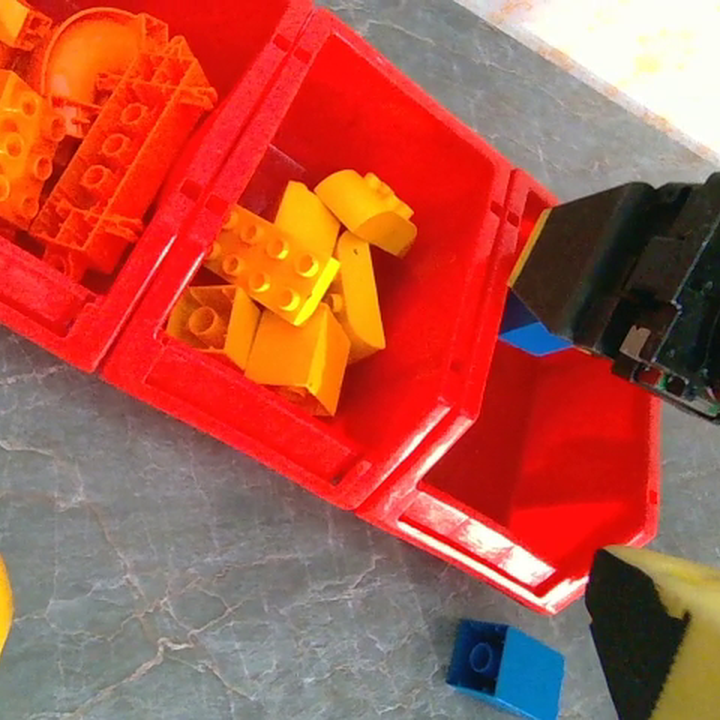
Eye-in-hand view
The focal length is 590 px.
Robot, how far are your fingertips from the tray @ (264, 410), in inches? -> Around 5.3 inches, I'd say.
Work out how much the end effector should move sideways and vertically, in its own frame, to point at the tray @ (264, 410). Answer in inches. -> Shift 0.5 inches left and 1.7 inches down.
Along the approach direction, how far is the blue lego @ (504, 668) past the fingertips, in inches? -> 4.2 inches more.
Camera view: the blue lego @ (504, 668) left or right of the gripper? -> Easy: right.
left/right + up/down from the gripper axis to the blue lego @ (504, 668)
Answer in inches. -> You'd move 3.7 inches right and 6.5 inches down.
